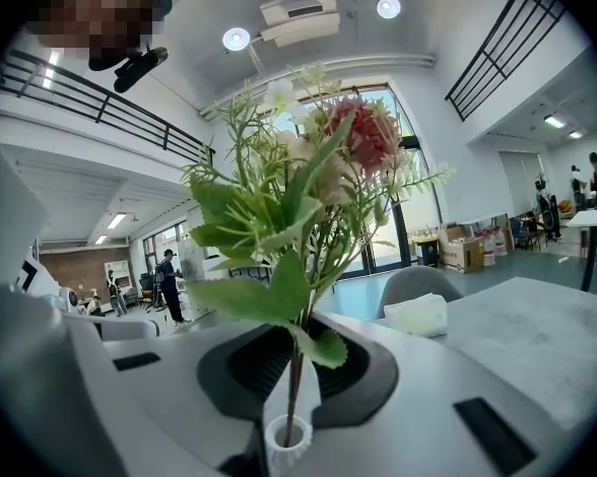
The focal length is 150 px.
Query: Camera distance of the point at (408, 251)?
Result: Approximately 274.5 cm.
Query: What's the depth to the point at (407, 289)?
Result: Roughly 57.8 cm.
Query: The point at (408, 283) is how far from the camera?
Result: Roughly 58.4 cm.
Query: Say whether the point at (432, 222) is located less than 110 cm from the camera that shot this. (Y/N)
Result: N
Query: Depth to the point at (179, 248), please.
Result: Roughly 326.5 cm from the viewpoint.
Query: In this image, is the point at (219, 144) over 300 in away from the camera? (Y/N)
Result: N
